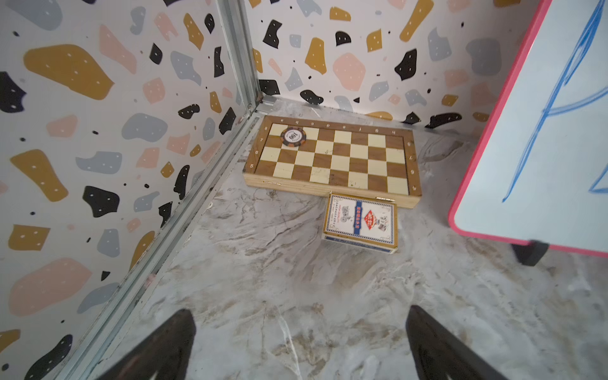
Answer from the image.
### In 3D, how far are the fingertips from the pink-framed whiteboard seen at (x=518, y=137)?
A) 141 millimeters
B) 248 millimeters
B) 248 millimeters

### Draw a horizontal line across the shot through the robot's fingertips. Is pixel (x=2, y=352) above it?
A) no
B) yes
A) no

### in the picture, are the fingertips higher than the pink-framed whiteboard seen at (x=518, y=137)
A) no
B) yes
A) no

